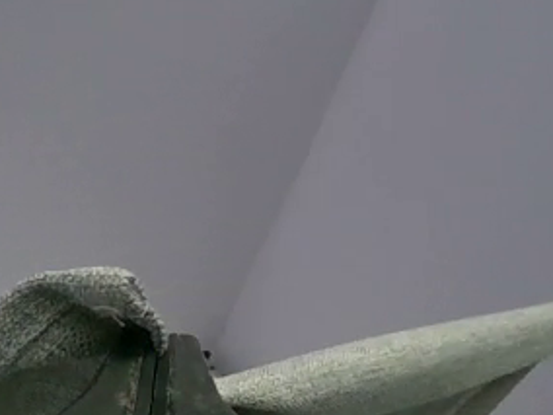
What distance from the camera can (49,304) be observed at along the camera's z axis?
14.4 centimetres

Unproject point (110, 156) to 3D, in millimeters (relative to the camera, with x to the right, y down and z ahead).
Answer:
(-200, -61, 905)

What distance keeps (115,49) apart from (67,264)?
29.3 centimetres

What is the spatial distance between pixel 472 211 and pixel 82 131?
1.564 feet

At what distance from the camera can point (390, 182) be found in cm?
104.1

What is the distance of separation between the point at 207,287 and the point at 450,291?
383mm

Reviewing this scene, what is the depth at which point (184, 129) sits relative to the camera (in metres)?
0.959

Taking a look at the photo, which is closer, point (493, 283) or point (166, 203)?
point (493, 283)

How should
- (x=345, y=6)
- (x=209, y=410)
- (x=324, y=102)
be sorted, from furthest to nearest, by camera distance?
(x=324, y=102)
(x=345, y=6)
(x=209, y=410)

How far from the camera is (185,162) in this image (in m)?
0.997

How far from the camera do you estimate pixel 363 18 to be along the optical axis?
1051 millimetres

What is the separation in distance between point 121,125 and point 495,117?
437 millimetres

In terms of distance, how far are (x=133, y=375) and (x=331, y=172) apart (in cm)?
100.7

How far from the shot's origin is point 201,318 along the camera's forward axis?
4.003 ft

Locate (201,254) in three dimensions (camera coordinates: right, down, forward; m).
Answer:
(-0.112, 0.070, 1.125)

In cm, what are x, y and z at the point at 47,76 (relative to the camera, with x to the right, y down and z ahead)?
(-24.0, -13.7, 78.9)

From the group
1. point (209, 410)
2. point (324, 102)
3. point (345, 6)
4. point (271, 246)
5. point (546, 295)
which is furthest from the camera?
point (271, 246)

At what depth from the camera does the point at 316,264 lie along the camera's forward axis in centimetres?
113.1

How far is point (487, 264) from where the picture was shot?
947mm

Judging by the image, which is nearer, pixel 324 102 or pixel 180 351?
pixel 180 351

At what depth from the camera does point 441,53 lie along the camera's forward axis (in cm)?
98.0

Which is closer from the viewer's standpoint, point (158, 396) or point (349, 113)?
point (158, 396)

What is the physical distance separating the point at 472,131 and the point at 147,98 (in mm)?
392
